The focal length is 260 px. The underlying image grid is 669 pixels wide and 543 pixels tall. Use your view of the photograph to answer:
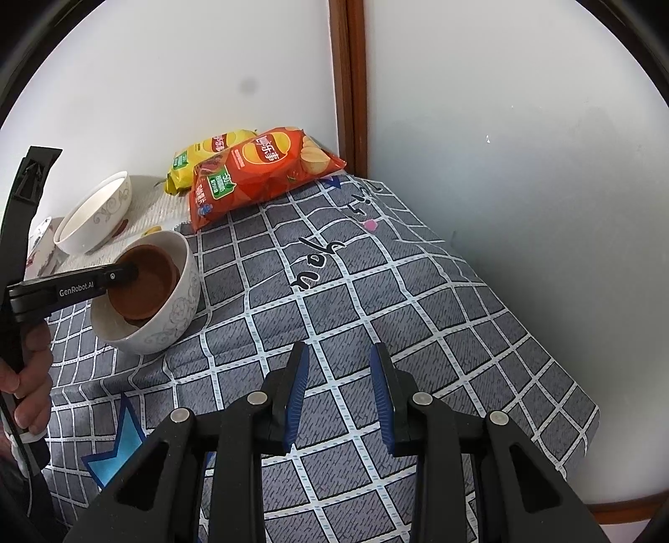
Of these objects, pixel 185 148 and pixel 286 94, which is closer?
pixel 185 148

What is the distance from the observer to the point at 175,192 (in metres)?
0.34

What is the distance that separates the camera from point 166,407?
6.26 inches

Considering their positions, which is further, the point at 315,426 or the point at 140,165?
the point at 140,165

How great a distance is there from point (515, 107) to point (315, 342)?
304mm

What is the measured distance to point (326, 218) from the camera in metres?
0.27

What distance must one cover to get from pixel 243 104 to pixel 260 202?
0.27m

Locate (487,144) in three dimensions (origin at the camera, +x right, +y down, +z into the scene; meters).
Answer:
(0.174, -0.166, 0.234)

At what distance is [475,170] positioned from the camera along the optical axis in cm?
27.3

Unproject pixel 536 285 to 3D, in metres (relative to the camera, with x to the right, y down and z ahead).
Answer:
(0.235, 0.000, 0.244)

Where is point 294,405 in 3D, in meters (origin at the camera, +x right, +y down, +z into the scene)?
(-0.015, 0.040, 0.079)

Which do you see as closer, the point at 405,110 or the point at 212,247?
the point at 212,247

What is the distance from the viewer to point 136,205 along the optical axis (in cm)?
36.2

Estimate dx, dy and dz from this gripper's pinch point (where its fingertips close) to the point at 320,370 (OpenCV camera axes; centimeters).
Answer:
(-1.5, 2.5, 5.1)

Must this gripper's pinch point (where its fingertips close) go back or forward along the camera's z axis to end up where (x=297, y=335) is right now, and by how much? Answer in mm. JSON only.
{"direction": "forward", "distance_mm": 70}

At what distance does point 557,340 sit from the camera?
22.7 centimetres

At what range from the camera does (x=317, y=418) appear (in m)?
0.16

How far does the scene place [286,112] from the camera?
434 mm

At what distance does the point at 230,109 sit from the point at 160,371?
469mm

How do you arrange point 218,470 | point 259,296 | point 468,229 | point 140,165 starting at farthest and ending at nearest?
point 140,165 → point 468,229 → point 259,296 → point 218,470

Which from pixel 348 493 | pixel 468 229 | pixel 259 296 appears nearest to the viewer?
pixel 348 493

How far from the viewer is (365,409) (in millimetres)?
160

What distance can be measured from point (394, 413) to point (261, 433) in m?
0.04

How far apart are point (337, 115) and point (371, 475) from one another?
0.60 meters

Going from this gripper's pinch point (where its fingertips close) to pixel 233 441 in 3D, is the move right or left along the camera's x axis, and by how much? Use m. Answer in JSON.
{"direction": "left", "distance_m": 0.030}

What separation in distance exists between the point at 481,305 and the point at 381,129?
0.38 metres

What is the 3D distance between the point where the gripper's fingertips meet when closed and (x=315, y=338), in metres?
0.07
